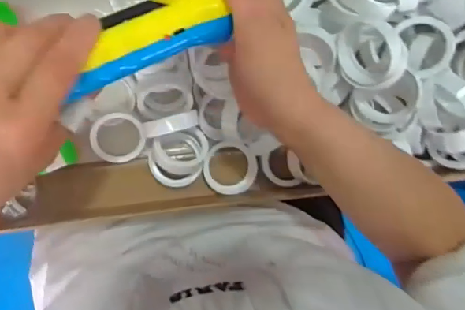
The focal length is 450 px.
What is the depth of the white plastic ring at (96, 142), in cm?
43.3
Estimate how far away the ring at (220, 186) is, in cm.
45.8
